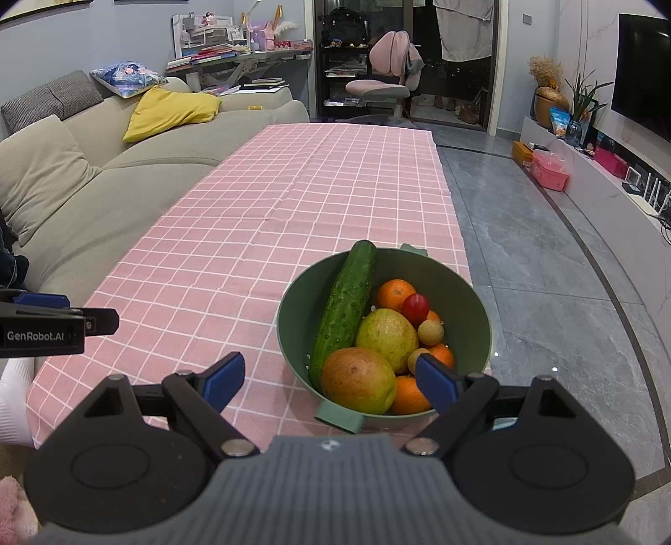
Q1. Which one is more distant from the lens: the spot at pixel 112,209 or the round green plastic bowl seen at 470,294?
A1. Looks like the spot at pixel 112,209.

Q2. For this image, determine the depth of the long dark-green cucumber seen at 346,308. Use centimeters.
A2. Estimated at 30.3 cm.

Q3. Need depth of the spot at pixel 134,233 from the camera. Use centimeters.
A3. The camera is 56.8 cm from the spot at pixel 134,233.

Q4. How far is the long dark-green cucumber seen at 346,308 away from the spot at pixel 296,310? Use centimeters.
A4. Close to 4.9 cm.

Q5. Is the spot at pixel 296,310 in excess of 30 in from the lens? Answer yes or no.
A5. No

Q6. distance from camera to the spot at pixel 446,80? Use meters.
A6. 3.060 m, roughly.

